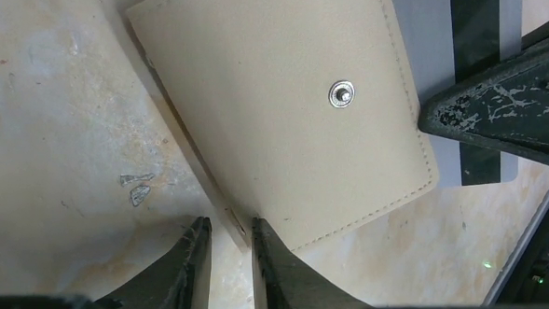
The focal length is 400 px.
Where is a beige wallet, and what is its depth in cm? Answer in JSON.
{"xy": [268, 35], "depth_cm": 12.4}
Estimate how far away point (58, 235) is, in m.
0.12
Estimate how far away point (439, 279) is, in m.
0.27
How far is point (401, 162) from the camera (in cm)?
14.7
